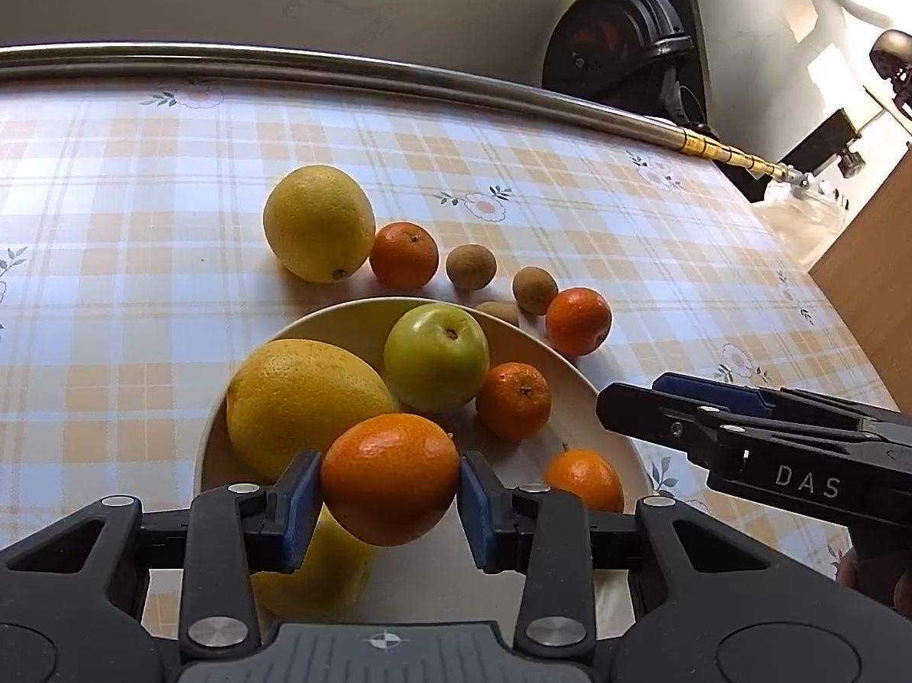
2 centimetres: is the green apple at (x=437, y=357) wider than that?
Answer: Yes
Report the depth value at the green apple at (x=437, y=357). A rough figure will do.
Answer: Around 24 centimetres
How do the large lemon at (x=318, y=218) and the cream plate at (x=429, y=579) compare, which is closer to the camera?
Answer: The cream plate
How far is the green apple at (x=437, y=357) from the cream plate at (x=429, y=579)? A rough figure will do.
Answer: Around 9 centimetres
